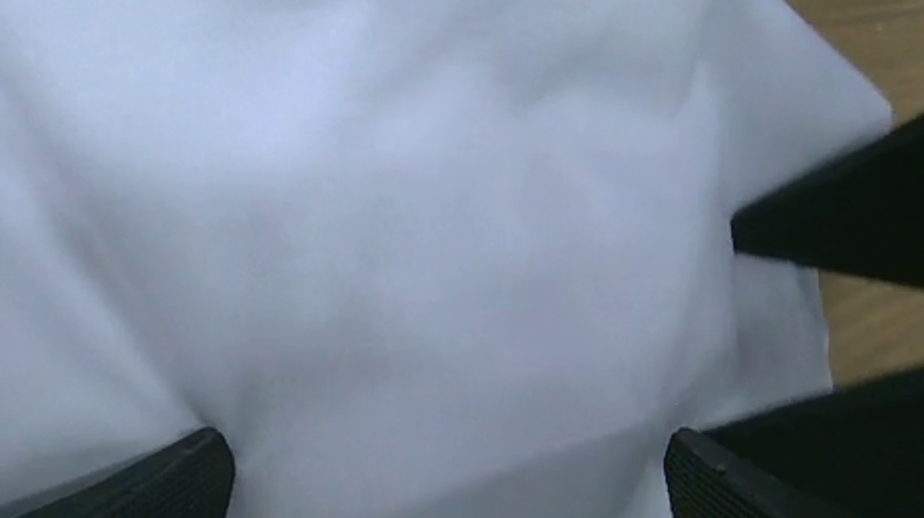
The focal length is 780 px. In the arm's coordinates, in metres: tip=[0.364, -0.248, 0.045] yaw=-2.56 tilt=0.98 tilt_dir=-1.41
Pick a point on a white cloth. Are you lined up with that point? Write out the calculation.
White cloth: at (354, 167)
Where the gripper would land if lowered vertically: (436, 447)
Gap right in the picture: about -0.017 m
Gap up in the picture: about 0.053 m
Picture right, in the arm's axes = (cos(yaw), sin(yaw)) = (cos(-2.56), sin(-2.56)) = (-0.836, -0.549)
Picture up, in the arm's axes = (-sin(yaw), cos(yaw)) = (0.549, -0.836)
Move = gap right * picture right + gap up * picture up = -0.017 * (-0.836, -0.549) + 0.053 * (0.549, -0.836) = (0.043, -0.035) m
New position = tip + move = (0.364, -0.248) + (0.043, -0.035) = (0.407, -0.283) m
Length of the move = sqrt(0.043^2 + (-0.035)^2) = 0.055 m
Lined up (within 0.02 m)? 0.055 >= 0.02, so no
